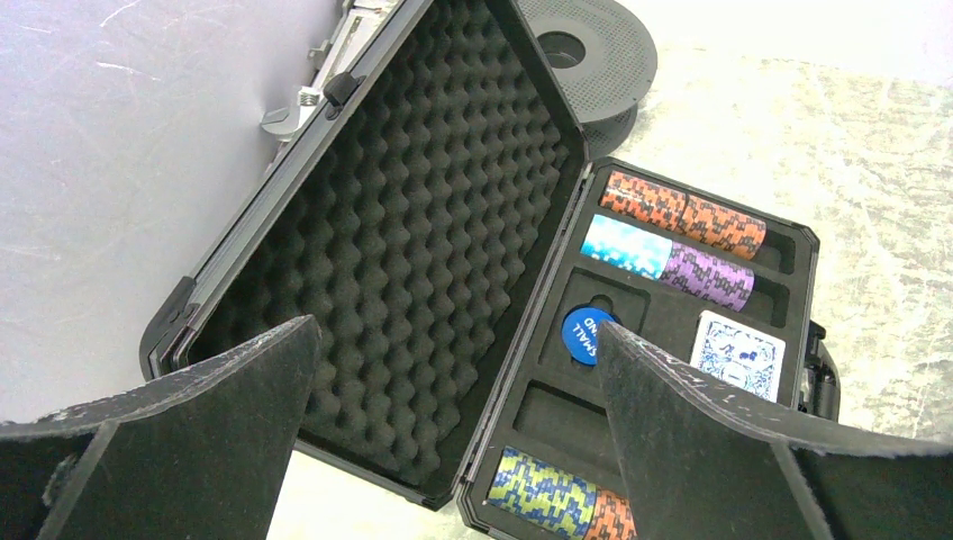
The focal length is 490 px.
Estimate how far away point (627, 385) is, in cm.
11.9
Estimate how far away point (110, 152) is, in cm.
34.4
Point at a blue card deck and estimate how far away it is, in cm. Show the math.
Pixel: (738, 354)
Endpoints: (696, 338), (781, 373)
Size in the image = sqrt((781 - 696)**2 + (373 - 338)**2) = 92 px
Real size ~ 6.7 cm
Distance from the camera = focal length * real size / size in the image = 490 * 6.7 / 92 = 35.7 cm
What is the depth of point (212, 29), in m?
0.419
